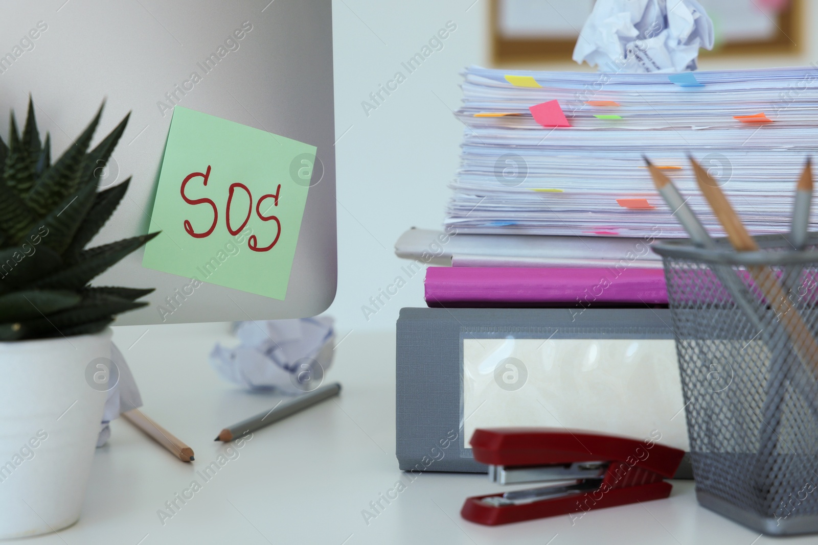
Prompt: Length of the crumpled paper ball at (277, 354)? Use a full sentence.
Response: In the real world, the longest dimension of the crumpled paper ball at (277, 354) is about 3.5 inches.

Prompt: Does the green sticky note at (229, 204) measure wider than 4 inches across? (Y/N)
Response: N.

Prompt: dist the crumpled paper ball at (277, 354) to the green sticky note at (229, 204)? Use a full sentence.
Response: The actual distance between the crumpled paper ball at (277, 354) and the green sticky note at (229, 204) is close to 7.9 inches.

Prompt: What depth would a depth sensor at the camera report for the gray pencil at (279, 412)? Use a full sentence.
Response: The gray pencil at (279, 412) lies at roughly 25.2 inches from the camera.

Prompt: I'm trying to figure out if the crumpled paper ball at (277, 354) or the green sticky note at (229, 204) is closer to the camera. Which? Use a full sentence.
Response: Of the two, the crumpled paper ball at (277, 354) and the green sticky note at (229, 204), the one nearest the camera is the green sticky note.

